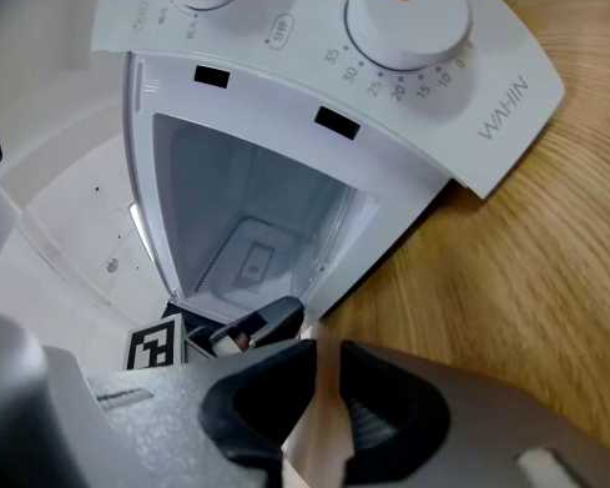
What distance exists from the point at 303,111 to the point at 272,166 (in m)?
0.305

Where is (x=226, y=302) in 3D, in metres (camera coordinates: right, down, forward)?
(-0.142, 0.104, 0.319)

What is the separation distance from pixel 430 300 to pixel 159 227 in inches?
10.27

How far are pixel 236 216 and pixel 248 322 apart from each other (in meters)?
0.306

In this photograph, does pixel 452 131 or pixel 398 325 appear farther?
pixel 398 325

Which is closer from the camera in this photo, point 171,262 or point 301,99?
point 301,99

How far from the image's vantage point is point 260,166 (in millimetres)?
379

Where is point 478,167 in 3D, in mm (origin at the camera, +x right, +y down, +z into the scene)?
(84, -39, 66)

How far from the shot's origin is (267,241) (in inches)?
18.67

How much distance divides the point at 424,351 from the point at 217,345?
179mm

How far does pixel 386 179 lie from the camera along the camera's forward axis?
110mm

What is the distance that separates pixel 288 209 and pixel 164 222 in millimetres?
303

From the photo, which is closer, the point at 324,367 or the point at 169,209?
the point at 169,209

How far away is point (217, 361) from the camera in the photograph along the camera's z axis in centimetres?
7.1

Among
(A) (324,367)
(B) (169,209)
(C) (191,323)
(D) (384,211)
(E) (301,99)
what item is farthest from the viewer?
(C) (191,323)

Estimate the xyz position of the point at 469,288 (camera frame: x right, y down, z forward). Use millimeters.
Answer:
(93, 26, 81)

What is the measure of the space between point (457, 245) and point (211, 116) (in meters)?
0.180

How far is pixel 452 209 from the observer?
0.368ft

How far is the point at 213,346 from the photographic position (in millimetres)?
163

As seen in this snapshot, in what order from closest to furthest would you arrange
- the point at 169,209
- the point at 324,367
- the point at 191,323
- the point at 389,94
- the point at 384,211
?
the point at 389,94, the point at 384,211, the point at 169,209, the point at 324,367, the point at 191,323

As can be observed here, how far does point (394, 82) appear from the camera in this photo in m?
0.053

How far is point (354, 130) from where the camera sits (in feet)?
0.311

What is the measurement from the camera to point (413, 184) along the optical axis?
10.8 centimetres
